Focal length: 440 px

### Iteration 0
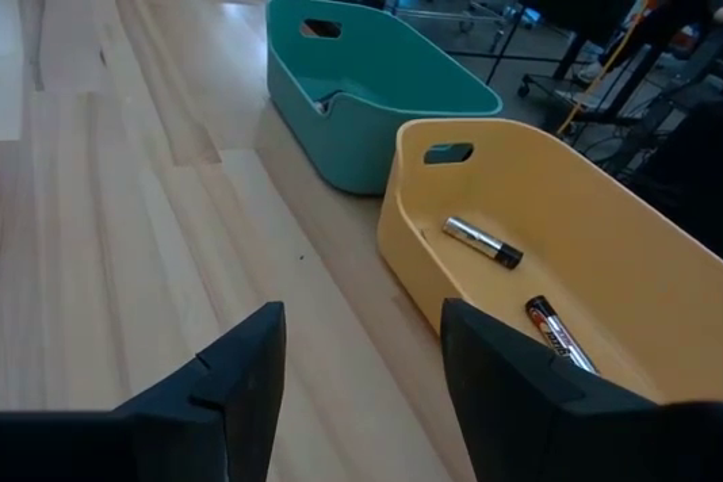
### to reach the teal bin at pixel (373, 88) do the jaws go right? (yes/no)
Yes.


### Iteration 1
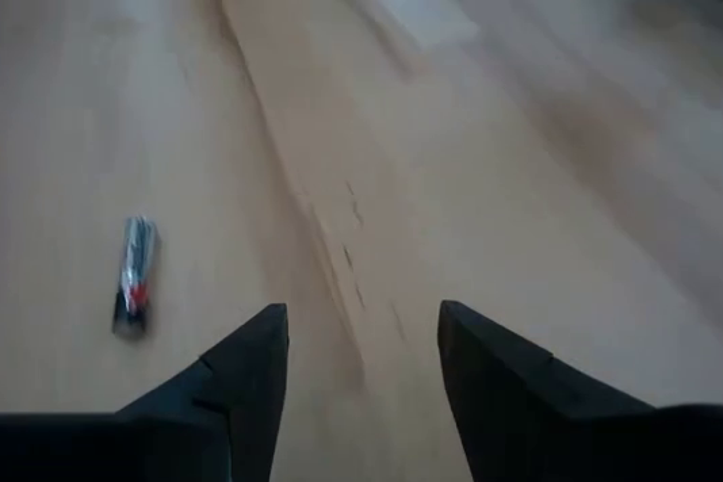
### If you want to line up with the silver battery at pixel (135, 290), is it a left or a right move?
left

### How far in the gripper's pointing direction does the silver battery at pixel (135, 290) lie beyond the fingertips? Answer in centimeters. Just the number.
3.2

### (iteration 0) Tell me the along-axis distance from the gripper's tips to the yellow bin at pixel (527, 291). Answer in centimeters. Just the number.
10.3

